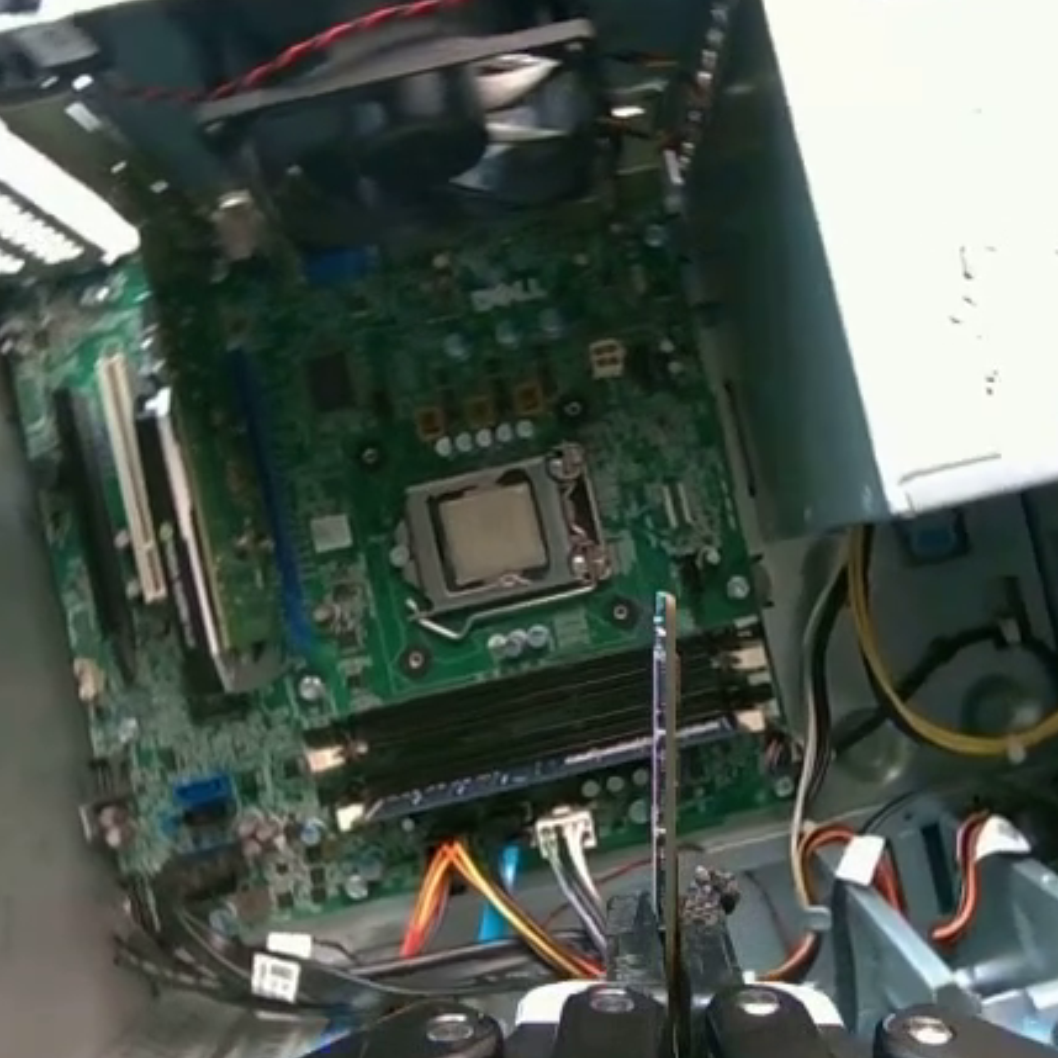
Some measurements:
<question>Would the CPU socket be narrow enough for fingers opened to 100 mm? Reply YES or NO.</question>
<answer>YES.</answer>
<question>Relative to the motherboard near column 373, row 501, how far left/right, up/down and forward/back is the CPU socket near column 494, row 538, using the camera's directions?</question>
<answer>Right: 44 mm / down: 13 mm / back: 5 mm.</answer>
